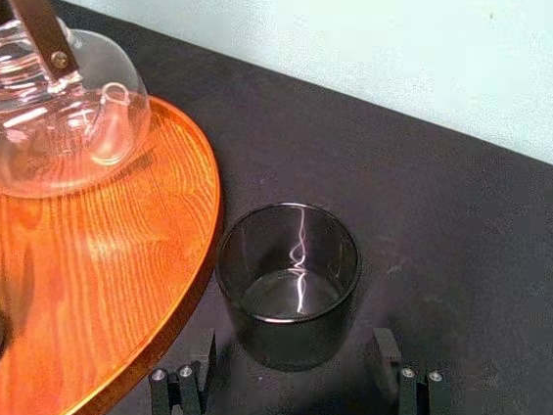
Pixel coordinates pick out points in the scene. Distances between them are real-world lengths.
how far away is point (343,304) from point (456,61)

22.9 cm

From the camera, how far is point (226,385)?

19.2 cm

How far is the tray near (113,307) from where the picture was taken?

22.3 cm

